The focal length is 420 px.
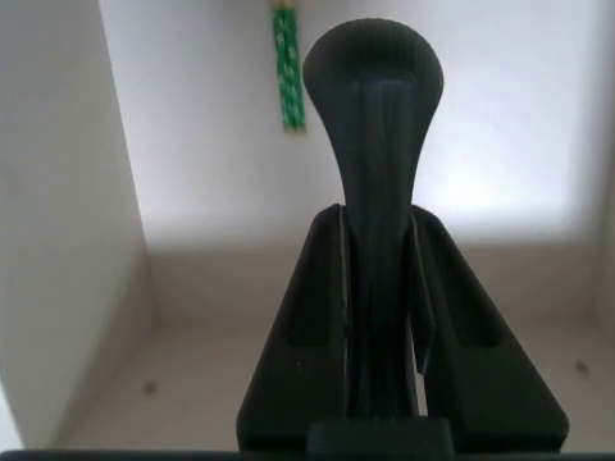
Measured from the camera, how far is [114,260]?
0.932ft

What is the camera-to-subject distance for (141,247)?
316 mm

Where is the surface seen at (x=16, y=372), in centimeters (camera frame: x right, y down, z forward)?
(-13.8, 6.8, 20.9)

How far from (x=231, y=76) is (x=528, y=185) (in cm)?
21.9

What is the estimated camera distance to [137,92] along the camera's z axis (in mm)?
281

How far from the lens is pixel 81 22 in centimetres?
25.0

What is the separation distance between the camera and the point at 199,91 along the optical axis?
282 mm

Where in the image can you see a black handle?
[372, 153]

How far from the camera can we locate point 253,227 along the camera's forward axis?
0.315m

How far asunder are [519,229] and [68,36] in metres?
0.312

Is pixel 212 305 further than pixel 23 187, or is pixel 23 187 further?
pixel 212 305

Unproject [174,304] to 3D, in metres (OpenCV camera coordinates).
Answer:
(-0.103, 0.058, 0.337)

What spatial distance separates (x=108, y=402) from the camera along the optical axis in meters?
0.256

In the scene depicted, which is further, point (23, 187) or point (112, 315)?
point (112, 315)

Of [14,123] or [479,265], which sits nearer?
[14,123]

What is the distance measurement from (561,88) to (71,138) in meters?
0.302

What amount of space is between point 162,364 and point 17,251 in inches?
4.64

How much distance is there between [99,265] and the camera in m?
0.268
